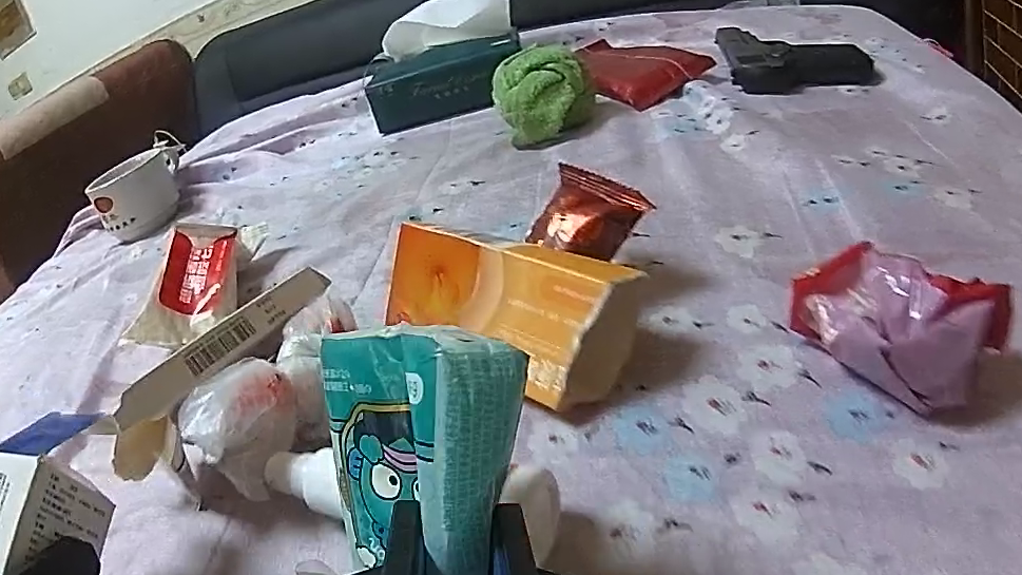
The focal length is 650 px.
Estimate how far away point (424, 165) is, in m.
0.46
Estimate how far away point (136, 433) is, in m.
0.21
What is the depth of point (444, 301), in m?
0.25
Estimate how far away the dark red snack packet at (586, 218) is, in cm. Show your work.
Actual span: about 3.6 cm
Edges: (548, 201), (629, 237)
Span in the image = sqrt((629 - 548)^2 + (237 - 201)^2) = 89 px
Depth = focal length * actual span / span in the image = 650 * 3.6 / 89 = 26.3 cm
